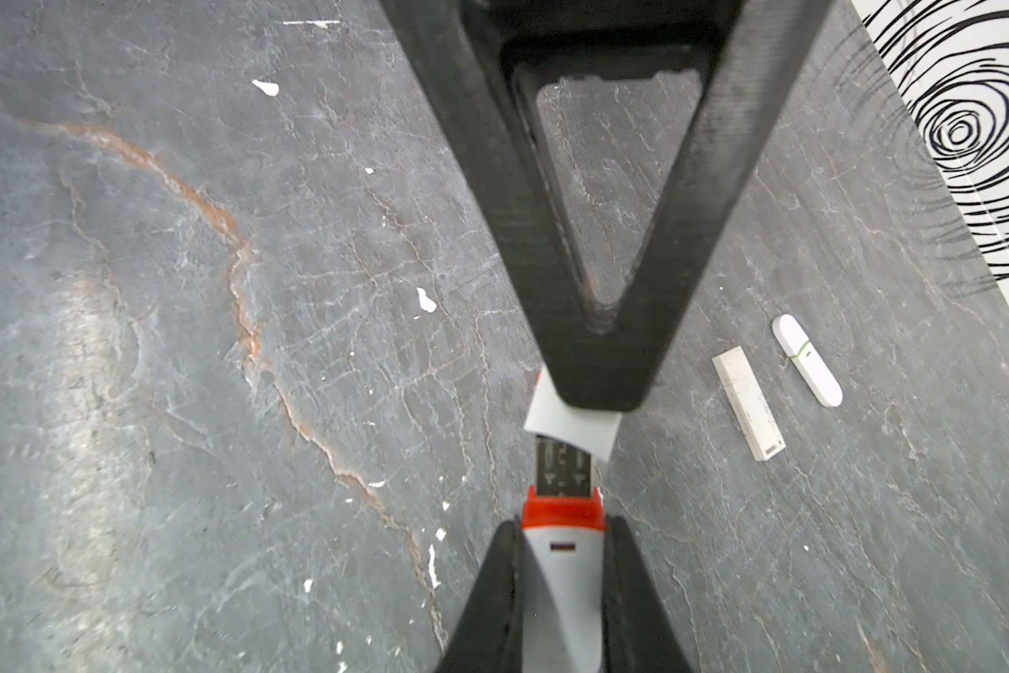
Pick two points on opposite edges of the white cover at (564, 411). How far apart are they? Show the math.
Physical size: about 1.8 cm
Endpoints: (532, 398), (616, 433)
Apparent size = sqrt((616 - 532)^2 + (433 - 398)^2) = 91 px
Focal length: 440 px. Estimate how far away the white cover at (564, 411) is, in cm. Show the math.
Distance from the camera = focal length * physical size / apparent size = 440 * 1.8 / 91 = 8.7 cm
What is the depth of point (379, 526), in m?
0.163
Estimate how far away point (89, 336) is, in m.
0.148
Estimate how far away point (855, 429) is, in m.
0.276
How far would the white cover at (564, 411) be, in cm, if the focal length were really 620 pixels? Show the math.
Distance from the camera = focal length * physical size / apparent size = 620 * 1.8 / 91 = 12.3 cm
